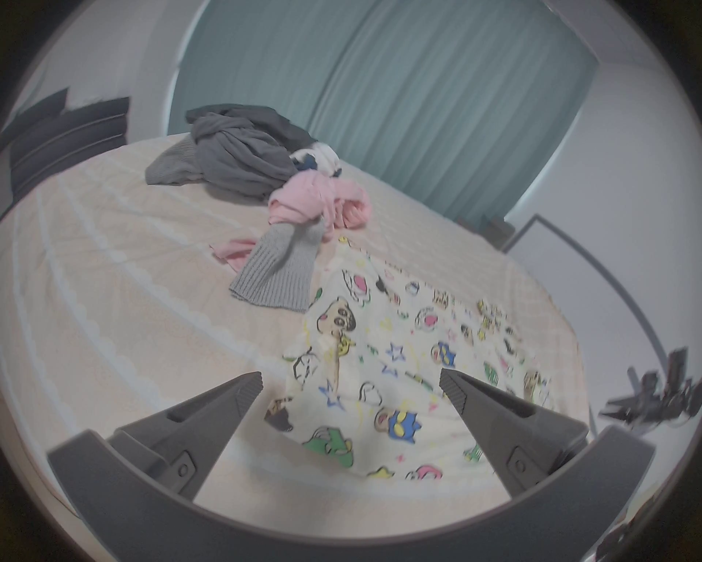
farther one between the point at [349, 148] and the point at [206, 323] = the point at [349, 148]
distance from the point at [206, 323] to the point at [356, 171] = 1067 millimetres
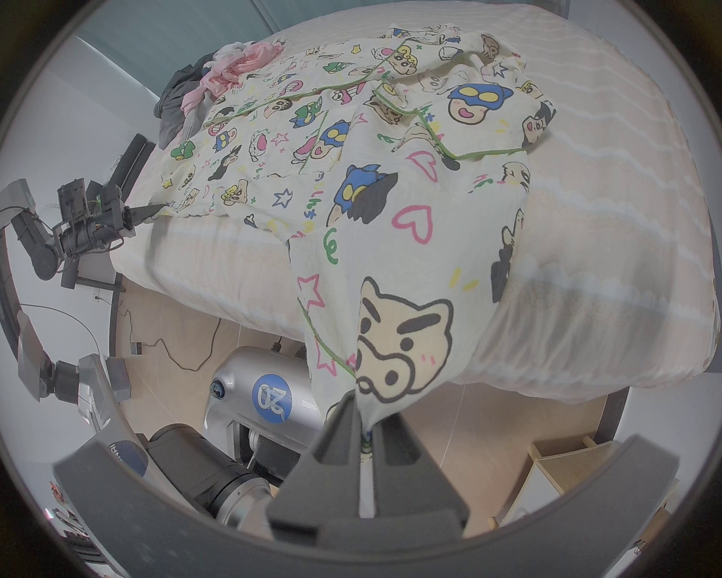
farther one between the point at [217, 419] and the point at [203, 206] = the point at [217, 419]
distance from the point at [269, 321] to the point at [196, 217] = 193 millimetres
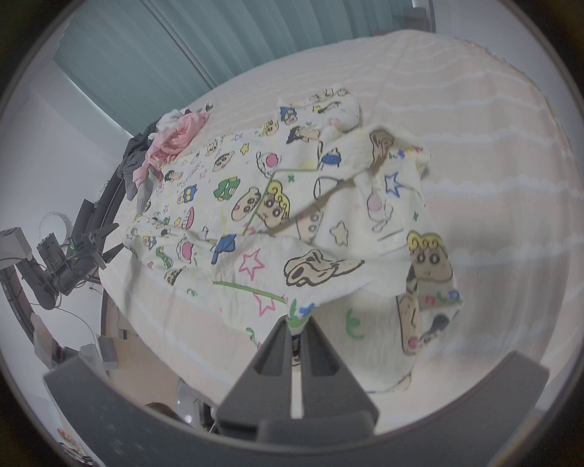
farther one between the point at [420, 130] and the point at [325, 97] = the point at [325, 97]
distance from the point at [336, 93] to the point at [158, 221] = 467 millimetres
